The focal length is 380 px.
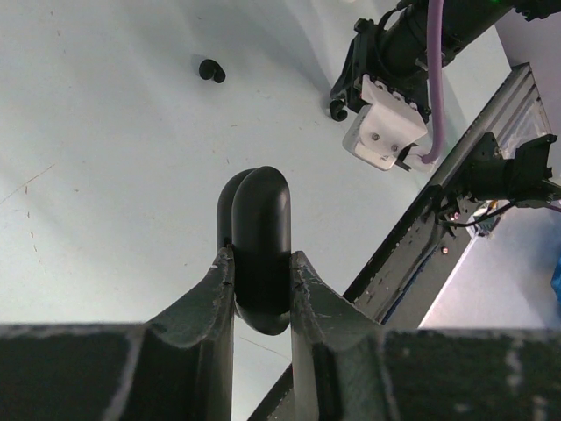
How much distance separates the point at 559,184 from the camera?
47.7 centimetres

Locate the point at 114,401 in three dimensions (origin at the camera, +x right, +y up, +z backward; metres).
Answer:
(-0.017, -0.019, -0.037)

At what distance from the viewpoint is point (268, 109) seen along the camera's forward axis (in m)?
0.411

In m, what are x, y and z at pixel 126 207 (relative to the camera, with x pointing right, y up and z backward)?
(-0.136, 0.003, -0.328)

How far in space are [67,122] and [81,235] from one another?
0.093 m

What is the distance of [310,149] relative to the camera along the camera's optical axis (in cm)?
44.3

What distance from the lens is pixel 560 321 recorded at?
81.5cm

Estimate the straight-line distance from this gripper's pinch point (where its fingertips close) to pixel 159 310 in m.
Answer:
0.233

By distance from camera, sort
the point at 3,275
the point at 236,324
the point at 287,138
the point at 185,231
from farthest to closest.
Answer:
the point at 287,138, the point at 236,324, the point at 185,231, the point at 3,275

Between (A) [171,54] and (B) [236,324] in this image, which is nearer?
(A) [171,54]

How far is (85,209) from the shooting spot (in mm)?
310

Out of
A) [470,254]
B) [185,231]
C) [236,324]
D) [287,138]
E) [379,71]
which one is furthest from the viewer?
[470,254]

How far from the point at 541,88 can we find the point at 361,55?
0.612 metres

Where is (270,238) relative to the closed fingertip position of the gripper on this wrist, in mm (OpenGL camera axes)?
(1, 9, 12)

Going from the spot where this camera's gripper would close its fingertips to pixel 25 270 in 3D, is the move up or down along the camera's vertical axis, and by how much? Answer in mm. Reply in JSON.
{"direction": "down", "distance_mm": 27}

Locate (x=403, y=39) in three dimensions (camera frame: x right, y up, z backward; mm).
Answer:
(102, 142, -314)

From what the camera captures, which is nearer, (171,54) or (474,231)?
(171,54)

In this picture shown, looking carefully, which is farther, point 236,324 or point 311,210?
point 311,210

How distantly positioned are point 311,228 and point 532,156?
0.320 m

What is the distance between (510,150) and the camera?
0.693m

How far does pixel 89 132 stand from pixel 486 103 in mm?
634

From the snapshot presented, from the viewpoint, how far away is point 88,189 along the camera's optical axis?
1.022ft

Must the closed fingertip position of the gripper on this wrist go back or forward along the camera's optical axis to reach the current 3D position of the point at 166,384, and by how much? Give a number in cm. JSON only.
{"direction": "back", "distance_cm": 10.0}

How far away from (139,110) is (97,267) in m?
0.142

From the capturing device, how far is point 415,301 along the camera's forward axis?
54.3 centimetres

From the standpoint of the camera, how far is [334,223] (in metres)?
0.463

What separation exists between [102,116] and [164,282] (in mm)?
157
